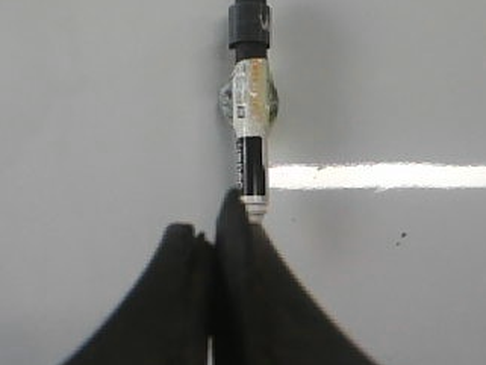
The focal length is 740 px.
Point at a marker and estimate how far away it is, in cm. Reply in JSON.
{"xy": [249, 99], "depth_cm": 35.4}
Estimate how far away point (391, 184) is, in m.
0.375
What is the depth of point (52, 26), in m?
0.387
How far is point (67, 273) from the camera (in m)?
0.365
